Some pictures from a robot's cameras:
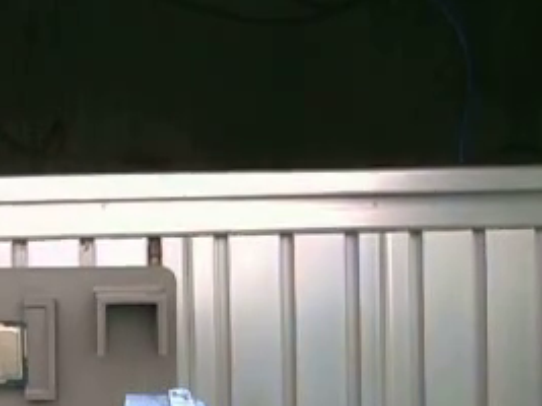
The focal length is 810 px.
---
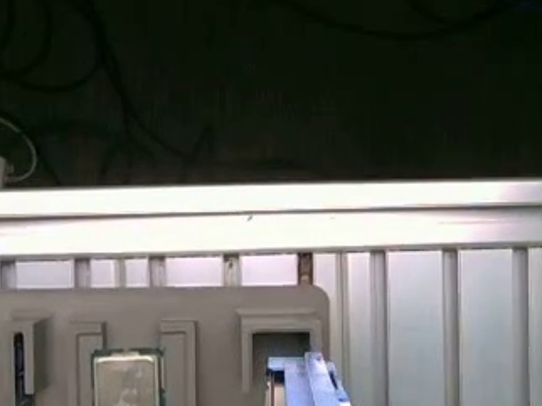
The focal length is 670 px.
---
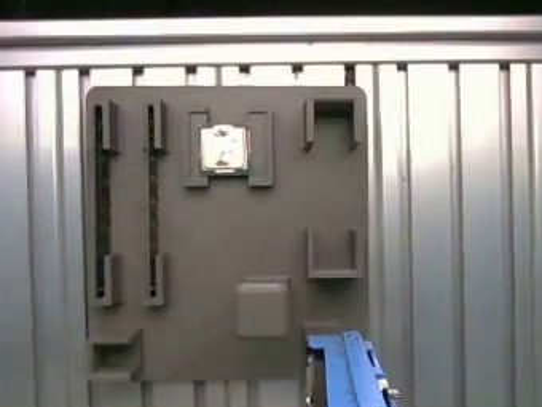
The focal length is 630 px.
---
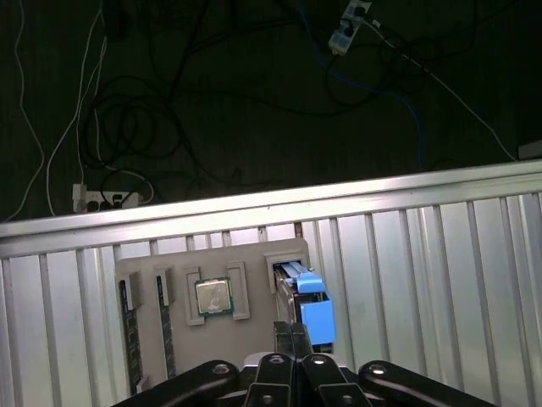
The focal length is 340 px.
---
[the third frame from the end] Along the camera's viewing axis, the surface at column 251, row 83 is 119.6 cm out.
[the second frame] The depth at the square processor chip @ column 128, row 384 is 33.3 cm.
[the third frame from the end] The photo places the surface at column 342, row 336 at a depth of 35.8 cm.
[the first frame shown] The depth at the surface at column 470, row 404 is 50.7 cm.
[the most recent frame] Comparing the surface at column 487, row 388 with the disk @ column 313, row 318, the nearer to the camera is the disk @ column 313, row 318.
